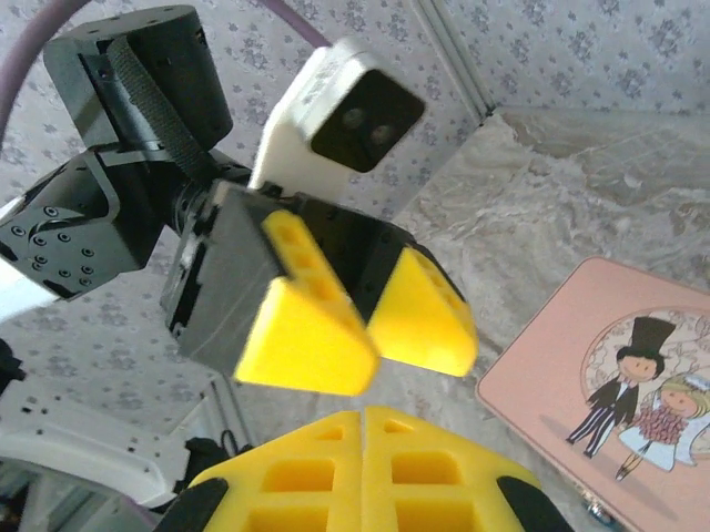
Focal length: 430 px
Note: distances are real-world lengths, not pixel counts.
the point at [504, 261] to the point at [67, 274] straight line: 19.7 inches
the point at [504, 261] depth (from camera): 23.1 inches
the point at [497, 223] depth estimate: 25.2 inches
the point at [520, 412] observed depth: 14.2 inches
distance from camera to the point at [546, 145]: 26.8 inches
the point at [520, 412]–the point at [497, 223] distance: 13.5 inches
